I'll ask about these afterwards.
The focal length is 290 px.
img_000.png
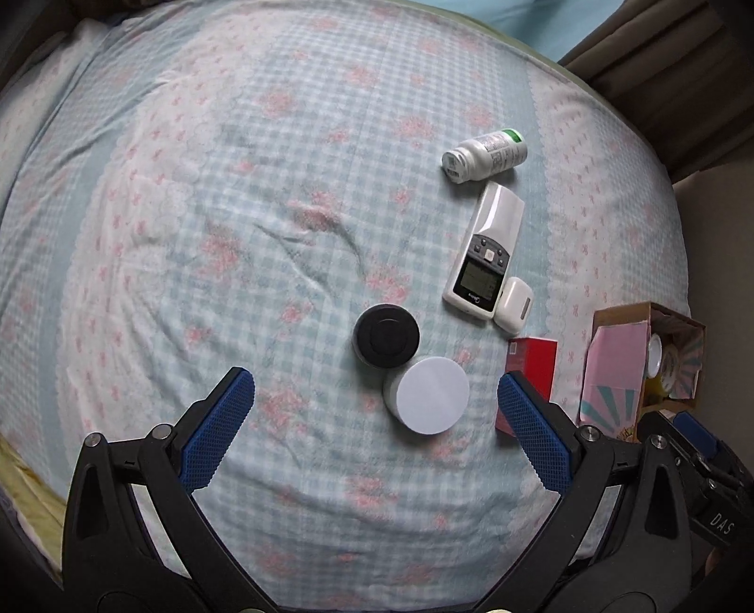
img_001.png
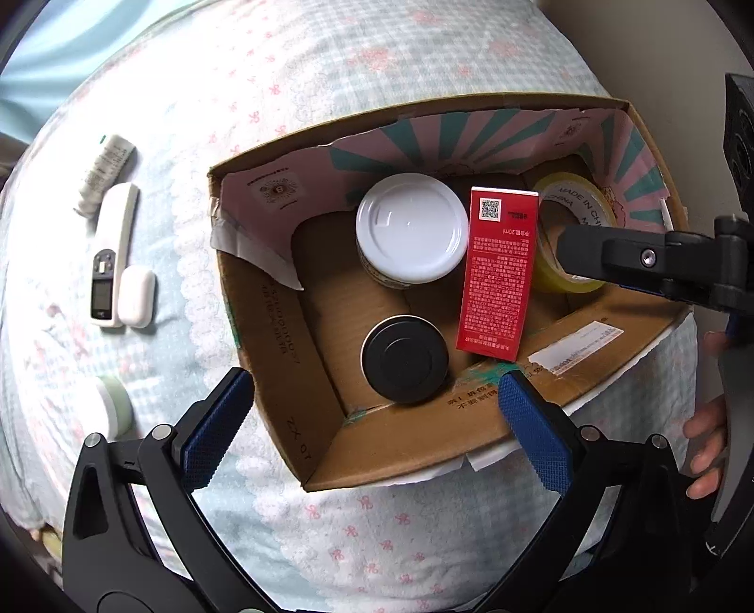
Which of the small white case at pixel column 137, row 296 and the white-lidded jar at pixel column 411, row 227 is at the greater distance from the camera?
The small white case

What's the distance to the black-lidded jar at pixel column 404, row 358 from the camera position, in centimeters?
16.6 centimetres

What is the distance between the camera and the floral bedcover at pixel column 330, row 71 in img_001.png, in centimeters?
23.6 centimetres

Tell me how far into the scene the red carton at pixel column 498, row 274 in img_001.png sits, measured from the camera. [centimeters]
16.4 centimetres

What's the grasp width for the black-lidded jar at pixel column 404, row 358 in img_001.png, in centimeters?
5.3 centimetres

